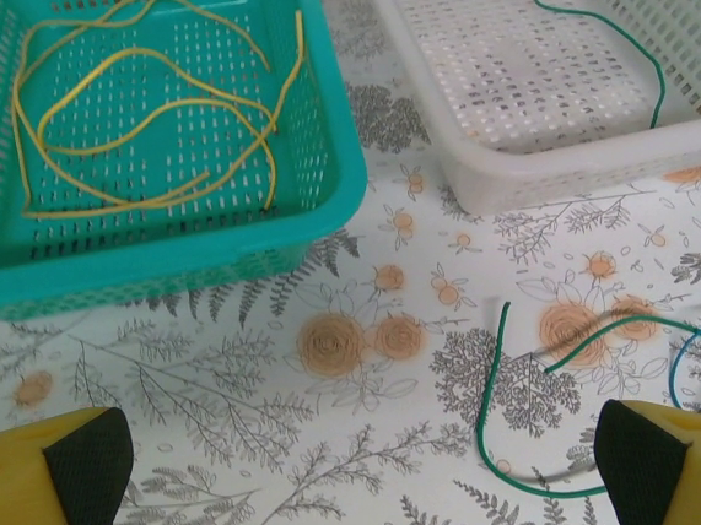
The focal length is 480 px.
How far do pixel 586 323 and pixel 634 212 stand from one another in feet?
0.32

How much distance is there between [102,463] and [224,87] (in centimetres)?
34.9

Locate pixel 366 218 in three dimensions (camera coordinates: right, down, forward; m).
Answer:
(0.011, -0.030, 0.329)

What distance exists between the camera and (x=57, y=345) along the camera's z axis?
0.955 ft

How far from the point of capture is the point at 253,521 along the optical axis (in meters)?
0.25

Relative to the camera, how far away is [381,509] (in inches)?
9.82

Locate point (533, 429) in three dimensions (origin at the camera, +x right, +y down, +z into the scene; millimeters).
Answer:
(102, 93, 266)

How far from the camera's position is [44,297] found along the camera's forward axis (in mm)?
197

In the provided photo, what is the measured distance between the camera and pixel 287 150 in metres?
0.35

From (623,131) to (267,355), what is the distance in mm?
307

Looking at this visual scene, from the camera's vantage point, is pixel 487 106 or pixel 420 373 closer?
pixel 420 373

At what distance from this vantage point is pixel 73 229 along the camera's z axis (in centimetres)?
32.2

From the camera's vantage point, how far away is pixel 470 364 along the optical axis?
0.929 feet

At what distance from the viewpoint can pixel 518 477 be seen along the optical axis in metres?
0.26

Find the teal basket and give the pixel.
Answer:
(324, 189)

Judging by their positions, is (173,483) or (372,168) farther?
(372,168)

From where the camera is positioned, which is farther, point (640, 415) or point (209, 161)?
point (209, 161)

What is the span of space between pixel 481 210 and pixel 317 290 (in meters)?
0.12

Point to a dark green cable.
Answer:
[483, 417]
